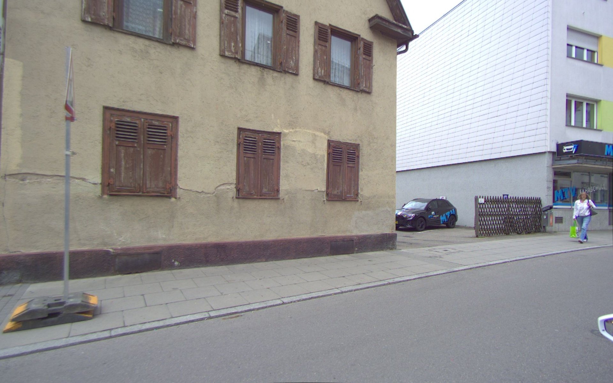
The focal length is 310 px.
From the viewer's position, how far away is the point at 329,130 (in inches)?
301

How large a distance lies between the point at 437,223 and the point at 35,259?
57.8 feet

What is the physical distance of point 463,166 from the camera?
18.4 m

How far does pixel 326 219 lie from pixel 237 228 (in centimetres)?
222

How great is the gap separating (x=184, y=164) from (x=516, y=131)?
15584 millimetres

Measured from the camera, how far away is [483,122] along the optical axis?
17.0m

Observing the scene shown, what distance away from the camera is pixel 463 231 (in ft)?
45.5

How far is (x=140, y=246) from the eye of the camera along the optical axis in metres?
5.62

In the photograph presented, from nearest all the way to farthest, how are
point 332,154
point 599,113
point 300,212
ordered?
1. point 300,212
2. point 332,154
3. point 599,113

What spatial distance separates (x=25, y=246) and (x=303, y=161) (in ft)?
16.8

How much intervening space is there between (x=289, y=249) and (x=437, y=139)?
16.4 m

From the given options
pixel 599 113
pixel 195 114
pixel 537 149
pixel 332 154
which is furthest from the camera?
pixel 599 113

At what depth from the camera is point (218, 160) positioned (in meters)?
6.29

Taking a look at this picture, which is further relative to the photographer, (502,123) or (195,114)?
(502,123)

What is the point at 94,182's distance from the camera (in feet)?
17.3

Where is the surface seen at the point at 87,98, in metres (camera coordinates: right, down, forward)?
(-3.68, -1.52, 5.23)

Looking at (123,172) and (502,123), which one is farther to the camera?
(502,123)

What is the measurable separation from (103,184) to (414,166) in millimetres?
20487

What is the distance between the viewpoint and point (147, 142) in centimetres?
564

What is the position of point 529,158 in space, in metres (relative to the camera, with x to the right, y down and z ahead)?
(10.27, -1.57, 14.63)

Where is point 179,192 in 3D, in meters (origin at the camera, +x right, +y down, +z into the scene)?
(-2.46, -0.02, 5.95)

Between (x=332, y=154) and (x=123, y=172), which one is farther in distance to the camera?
(x=332, y=154)

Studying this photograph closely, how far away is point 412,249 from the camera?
8634 mm
